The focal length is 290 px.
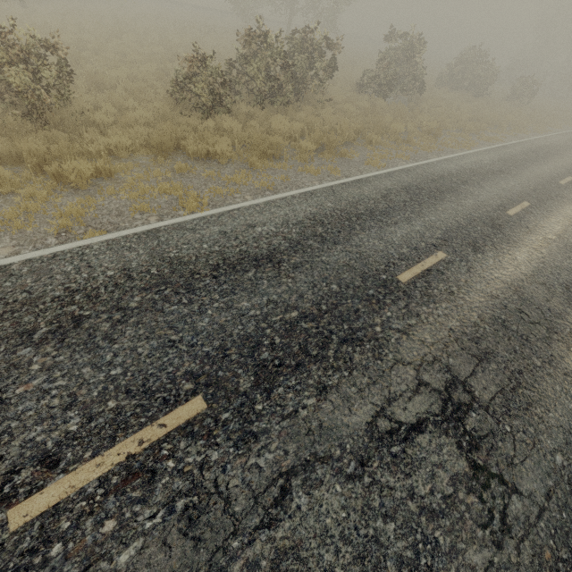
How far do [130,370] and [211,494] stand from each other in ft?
5.45

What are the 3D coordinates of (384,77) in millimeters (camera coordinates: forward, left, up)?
(17266, -5962, 12599)

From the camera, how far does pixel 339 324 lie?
4.45 meters

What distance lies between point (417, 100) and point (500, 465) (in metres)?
23.4

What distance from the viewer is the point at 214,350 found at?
3783mm

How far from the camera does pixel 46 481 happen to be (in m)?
2.59

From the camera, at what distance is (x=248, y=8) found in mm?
27062

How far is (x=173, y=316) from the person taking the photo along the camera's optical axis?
13.3ft

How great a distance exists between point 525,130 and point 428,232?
1938 cm

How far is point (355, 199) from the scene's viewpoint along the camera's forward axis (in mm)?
7652

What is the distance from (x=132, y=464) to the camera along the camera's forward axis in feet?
9.13

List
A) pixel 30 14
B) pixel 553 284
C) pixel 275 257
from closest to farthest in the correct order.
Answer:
pixel 275 257 < pixel 553 284 < pixel 30 14

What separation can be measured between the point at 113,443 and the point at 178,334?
54.6 inches

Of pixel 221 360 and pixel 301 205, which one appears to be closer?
pixel 221 360

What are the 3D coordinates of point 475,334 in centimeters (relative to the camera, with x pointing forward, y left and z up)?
(485, -322, -83)

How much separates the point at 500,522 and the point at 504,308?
12.2ft

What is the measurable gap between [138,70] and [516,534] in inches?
714

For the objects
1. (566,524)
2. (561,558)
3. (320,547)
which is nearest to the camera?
(320,547)

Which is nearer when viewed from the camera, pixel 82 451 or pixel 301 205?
pixel 82 451

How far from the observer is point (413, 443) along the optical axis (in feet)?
11.2

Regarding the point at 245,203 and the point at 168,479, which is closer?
the point at 168,479

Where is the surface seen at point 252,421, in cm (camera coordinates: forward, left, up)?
(325, 38, -154)
